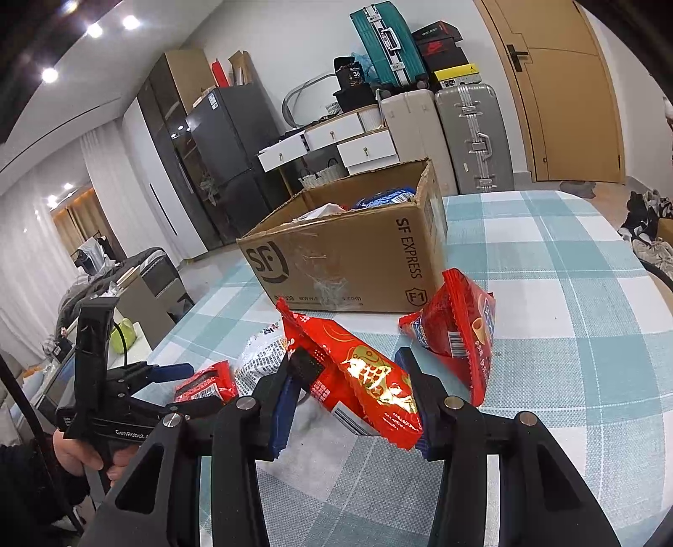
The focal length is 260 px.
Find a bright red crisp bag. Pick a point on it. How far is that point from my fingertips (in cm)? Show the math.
Where the fingertips would meet: at (350, 361), depth ≈ 12.9 cm
Bright red crisp bag: at (358, 378), depth ≈ 8.4 cm
Forward = object depth - fingertip depth = 8.4 - 12.9 = -4.5 cm
Right of the fingertips ≈ 0.2 cm
Down from the fingertips ≈ -0.6 cm
Total distance = sqrt(forward^2 + right^2 + down^2) = sqrt((-4.5)^2 + 0.2^2 + (-0.6)^2) = 4.5 cm
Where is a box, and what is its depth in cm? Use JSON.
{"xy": [377, 259], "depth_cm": 21.1}
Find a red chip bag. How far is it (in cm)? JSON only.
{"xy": [454, 325], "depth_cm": 14.4}
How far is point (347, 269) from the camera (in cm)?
23.2
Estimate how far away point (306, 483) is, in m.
0.143
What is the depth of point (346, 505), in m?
0.123
